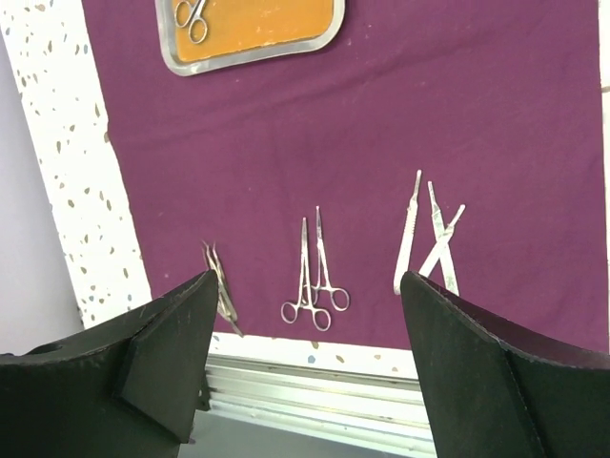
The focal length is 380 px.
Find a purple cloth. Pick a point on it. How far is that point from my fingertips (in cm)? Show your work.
Where the fingertips would meet: pixel (309, 280), depth ≈ 14.9 cm
Purple cloth: pixel (475, 93), depth ≈ 33.5 cm
Ahead = object depth − fingertip depth = 33.5 − 14.9 = 18.6 cm
Right of the fingertips ≈ 14.8 cm
Down from the fingertips ≈ -14.5 cm
Distance = √(ahead² + right² + down²) = √(18.6² + 14.8² + (-14.5)²) = 27.8 cm
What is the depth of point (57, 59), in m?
0.611
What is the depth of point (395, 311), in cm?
41.8
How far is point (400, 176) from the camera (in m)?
0.382
